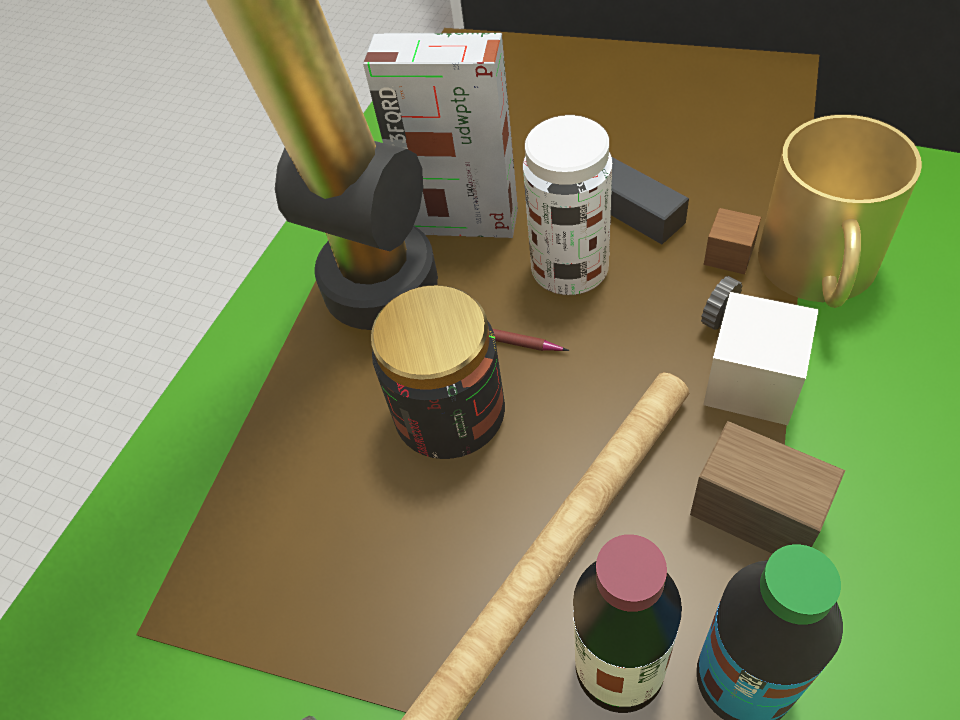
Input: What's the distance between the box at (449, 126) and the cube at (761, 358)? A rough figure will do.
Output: 0.27 m
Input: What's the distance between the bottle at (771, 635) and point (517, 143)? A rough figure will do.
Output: 0.51 m
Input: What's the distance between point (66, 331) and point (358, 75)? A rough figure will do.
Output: 1.00 m
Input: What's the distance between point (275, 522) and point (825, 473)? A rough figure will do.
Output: 0.35 m
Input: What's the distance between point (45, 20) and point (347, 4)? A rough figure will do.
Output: 0.96 m
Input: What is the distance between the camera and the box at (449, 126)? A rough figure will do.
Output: 0.60 m
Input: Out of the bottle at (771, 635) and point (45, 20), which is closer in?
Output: The bottle at (771, 635)
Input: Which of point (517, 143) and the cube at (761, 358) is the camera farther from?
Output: Point (517, 143)
